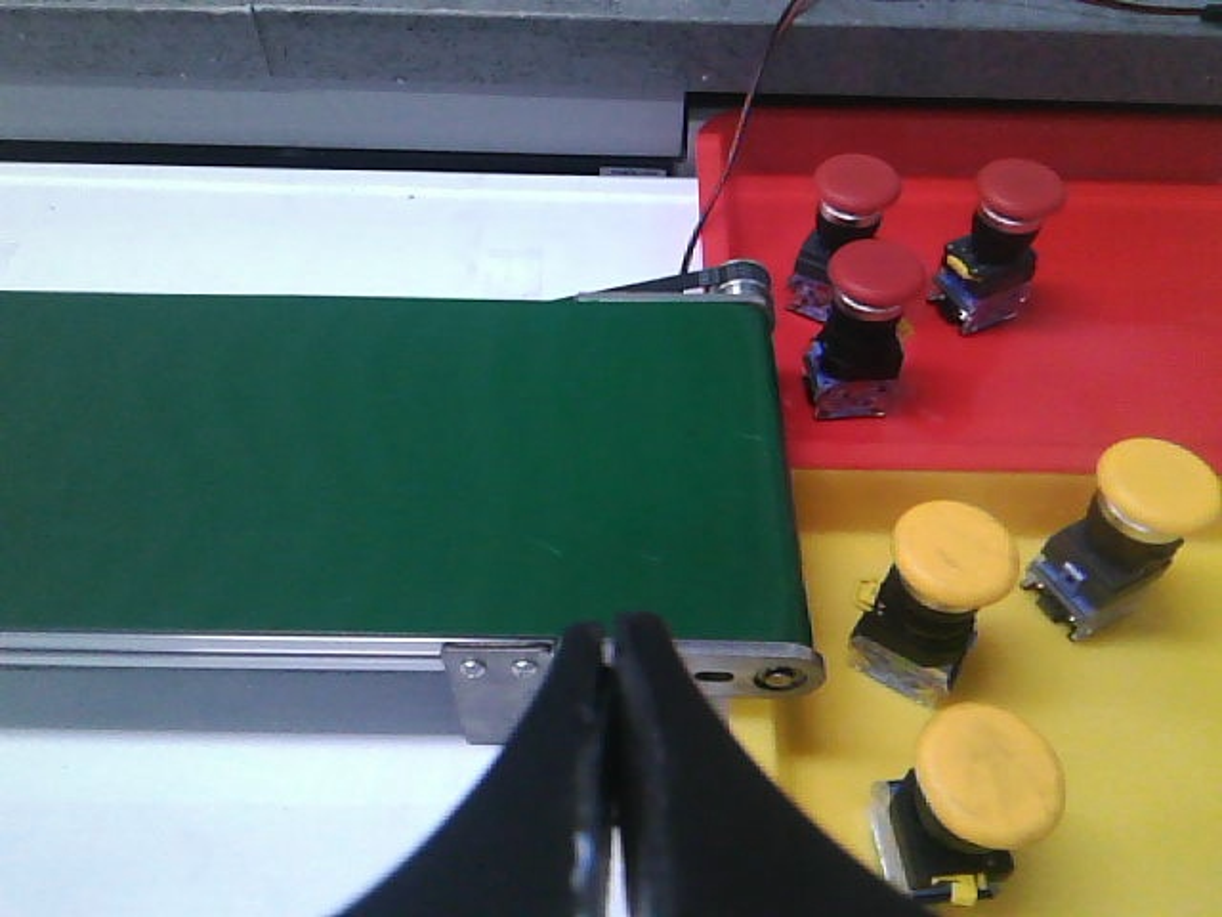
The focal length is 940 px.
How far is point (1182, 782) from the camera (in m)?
0.320
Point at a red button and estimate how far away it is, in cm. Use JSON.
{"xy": [860, 186], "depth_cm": 41.1}
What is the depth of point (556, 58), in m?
0.485
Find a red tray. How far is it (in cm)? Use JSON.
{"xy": [1110, 358], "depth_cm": 45.0}
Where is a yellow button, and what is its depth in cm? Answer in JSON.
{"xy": [990, 778], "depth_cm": 24.5}
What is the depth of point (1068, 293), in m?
0.480
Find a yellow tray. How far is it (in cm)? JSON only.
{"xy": [1127, 702], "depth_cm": 33.9}
